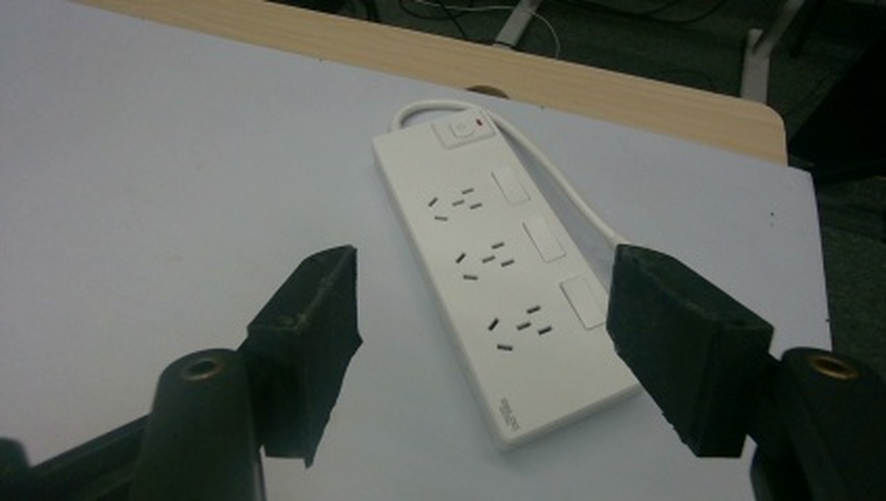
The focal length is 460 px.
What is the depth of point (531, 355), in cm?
22.8
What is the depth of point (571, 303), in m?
0.241
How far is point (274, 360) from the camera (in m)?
0.069
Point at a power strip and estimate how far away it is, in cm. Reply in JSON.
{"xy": [502, 272], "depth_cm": 25.3}
